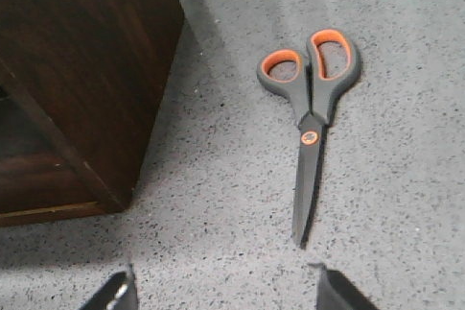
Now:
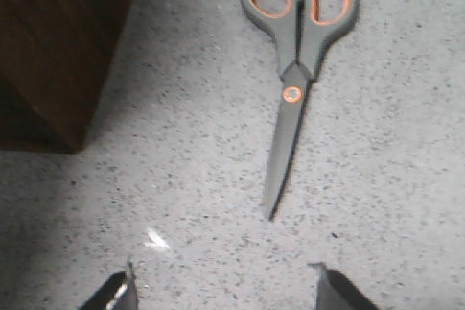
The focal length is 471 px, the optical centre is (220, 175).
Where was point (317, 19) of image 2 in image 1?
[325, 77]
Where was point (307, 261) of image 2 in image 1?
hidden
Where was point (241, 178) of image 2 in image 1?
[271, 216]
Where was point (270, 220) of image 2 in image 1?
[303, 248]
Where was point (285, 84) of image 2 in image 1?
[302, 131]
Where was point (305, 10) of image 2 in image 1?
[313, 72]
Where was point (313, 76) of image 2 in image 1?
[327, 121]
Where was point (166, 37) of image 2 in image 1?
[196, 115]
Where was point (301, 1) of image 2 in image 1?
[309, 66]
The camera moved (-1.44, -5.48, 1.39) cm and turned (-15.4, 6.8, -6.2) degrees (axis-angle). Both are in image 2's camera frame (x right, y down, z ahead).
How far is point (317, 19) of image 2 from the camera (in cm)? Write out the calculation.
Match in image 1: (325, 77)
Lens distortion: small
With the camera's turn undone = (325, 77) rotated by (15.4, -6.8, 6.2) degrees = (292, -52)
Shift in y = -52 − 19 = -71 px
Pixels from centre = -52 − 175 = -227 px
Depth = (focal length × move down − pixels from centre × move ahead) / shift = (471 × (-5.48) − (-227) × 1.39) / (-71) = (-2581.08 − (-315.53)) / (-71) = -2265.55 / (-71) = 31.9 cm
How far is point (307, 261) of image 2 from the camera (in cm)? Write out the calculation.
Match in image 1: hidden, so can't triangulate
Estimated depth ≈ 25.5 cm
